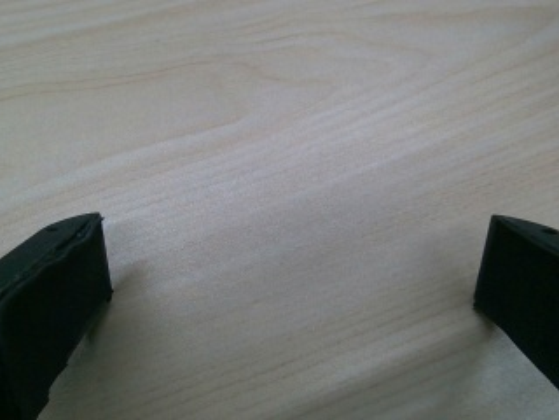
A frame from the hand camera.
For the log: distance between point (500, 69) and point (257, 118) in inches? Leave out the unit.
3.5
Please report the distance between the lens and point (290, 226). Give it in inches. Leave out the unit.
4.2
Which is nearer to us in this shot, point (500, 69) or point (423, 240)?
point (423, 240)
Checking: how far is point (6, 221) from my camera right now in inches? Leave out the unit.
4.1
